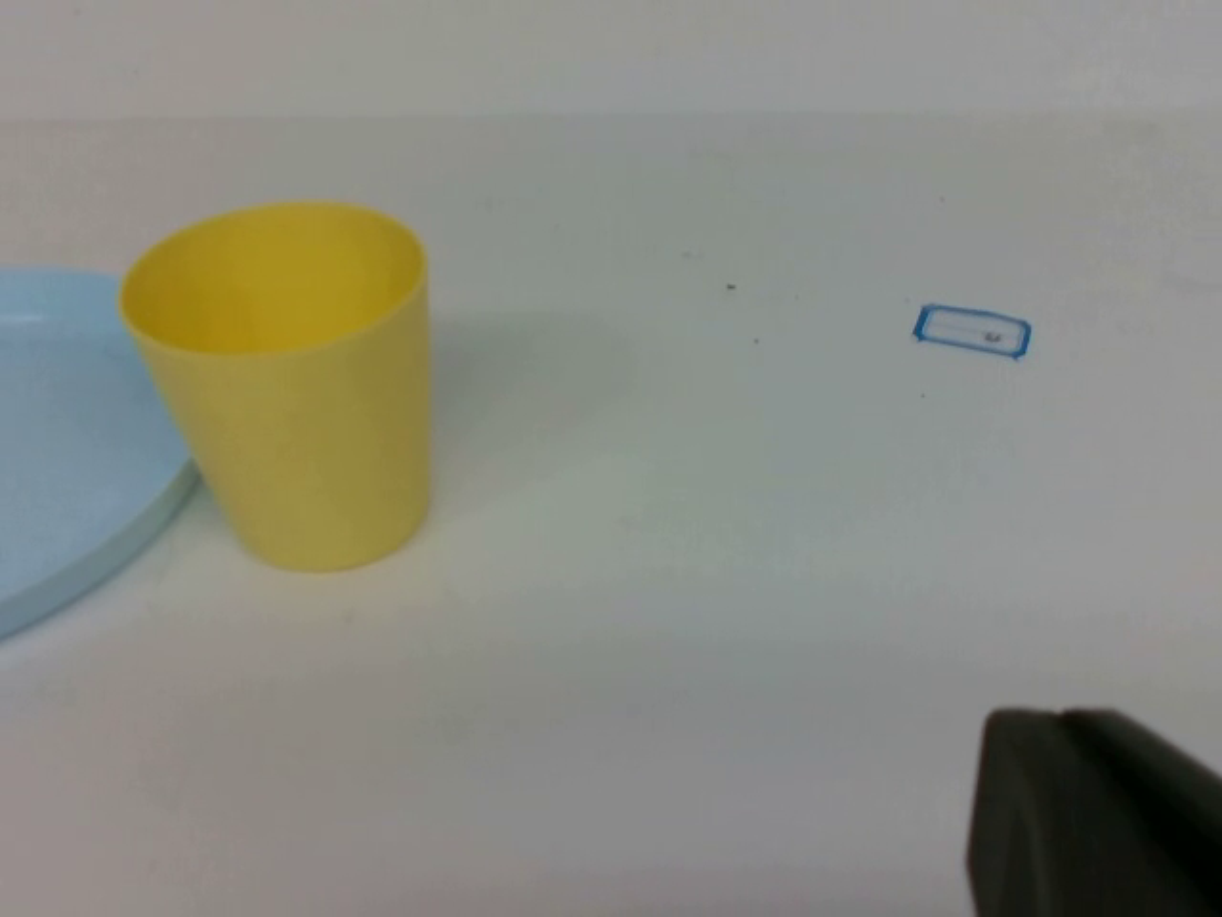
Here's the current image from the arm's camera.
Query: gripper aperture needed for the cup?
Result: 65 mm
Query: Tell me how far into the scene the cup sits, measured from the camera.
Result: Somewhere near 270 mm.
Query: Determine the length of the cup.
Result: Somewhere around 102 mm.
